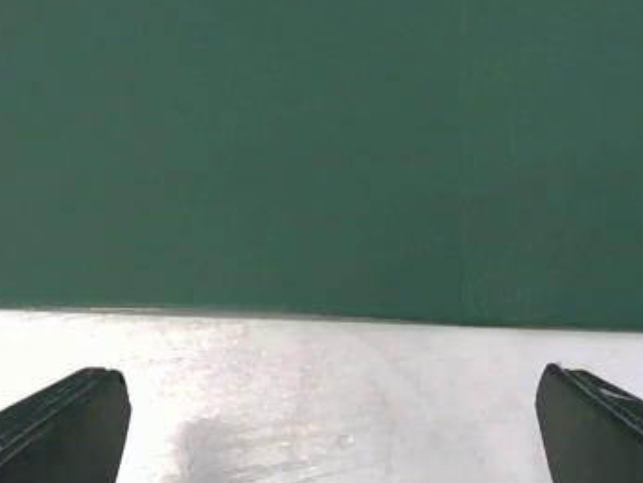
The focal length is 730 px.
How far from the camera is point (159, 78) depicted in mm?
228

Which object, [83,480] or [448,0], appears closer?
[83,480]

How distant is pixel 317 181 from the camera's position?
211mm

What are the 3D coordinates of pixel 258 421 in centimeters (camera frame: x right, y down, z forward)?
(-1.6, 4.6, 18.4)

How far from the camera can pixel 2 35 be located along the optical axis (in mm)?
238

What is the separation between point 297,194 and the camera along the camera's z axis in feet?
0.689

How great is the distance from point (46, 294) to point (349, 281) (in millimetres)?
83

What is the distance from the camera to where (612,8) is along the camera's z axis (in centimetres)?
23.2

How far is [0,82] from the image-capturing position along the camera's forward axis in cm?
23.1

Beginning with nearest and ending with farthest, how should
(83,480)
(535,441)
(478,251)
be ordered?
1. (83,480)
2. (535,441)
3. (478,251)

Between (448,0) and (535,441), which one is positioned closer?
(535,441)

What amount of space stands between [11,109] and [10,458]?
155 millimetres

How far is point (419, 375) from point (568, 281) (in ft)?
0.160

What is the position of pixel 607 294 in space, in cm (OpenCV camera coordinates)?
(7.7, 1.4, 19.3)

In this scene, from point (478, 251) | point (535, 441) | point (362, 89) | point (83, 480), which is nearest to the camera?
point (83, 480)

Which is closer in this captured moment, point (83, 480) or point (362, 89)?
point (83, 480)

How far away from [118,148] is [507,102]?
11.7 centimetres

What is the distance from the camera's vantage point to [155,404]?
187mm

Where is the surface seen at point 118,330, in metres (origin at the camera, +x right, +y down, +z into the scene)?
(-0.055, 0.024, 0.195)

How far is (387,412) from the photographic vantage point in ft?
0.601

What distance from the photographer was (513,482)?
17.4 cm

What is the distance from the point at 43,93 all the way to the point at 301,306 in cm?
10.8

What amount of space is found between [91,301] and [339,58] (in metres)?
0.105
